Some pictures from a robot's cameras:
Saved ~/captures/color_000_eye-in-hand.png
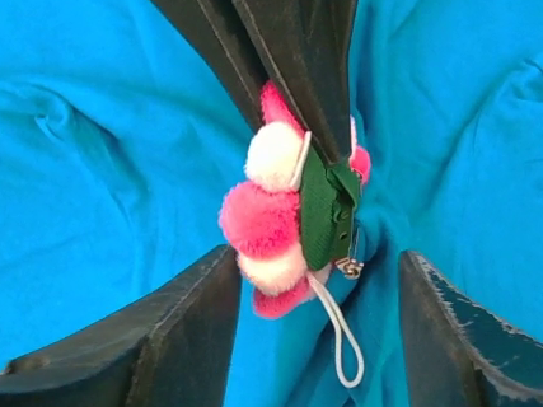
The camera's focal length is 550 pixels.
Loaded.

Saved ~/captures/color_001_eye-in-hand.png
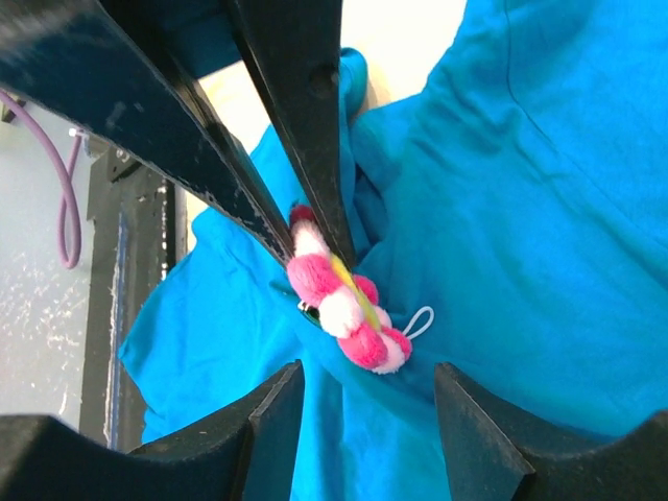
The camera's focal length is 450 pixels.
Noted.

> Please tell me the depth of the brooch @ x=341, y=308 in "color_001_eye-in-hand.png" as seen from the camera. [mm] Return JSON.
{"value_mm": 136}
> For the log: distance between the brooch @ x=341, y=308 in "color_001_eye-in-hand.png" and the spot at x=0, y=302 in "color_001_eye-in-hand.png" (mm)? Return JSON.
{"value_mm": 594}
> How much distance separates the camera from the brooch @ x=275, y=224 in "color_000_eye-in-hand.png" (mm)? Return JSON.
{"value_mm": 131}
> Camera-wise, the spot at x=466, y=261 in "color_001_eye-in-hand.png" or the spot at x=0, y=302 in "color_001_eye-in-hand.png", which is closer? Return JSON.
{"value": "spot at x=466, y=261 in \"color_001_eye-in-hand.png\""}
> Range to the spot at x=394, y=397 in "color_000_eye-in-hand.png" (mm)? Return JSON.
{"value_mm": 236}
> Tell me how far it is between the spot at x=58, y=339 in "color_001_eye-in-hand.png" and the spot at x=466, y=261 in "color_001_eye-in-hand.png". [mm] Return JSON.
{"value_mm": 409}
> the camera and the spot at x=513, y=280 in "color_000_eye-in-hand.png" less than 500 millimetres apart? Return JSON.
{"value": true}
